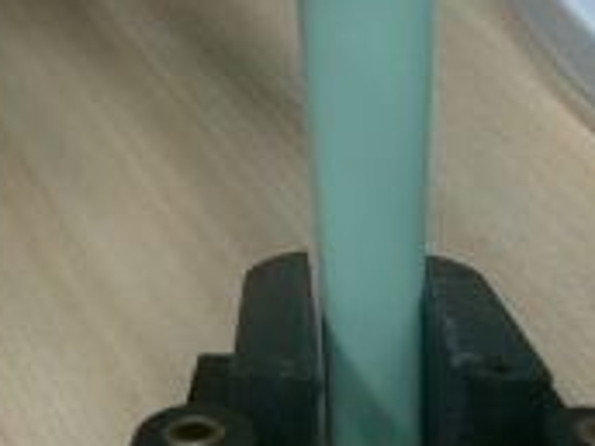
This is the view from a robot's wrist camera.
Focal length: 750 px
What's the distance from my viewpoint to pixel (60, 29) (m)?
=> Pixel (60, 29) sits about 0.162 metres away.
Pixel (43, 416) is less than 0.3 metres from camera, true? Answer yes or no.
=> yes
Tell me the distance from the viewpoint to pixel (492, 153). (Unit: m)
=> I'd estimate 0.137 metres.
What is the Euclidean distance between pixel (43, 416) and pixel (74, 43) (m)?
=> They're about 0.080 metres apart.
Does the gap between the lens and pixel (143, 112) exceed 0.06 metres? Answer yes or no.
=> yes
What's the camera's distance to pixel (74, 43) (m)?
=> 0.160 metres from the camera.
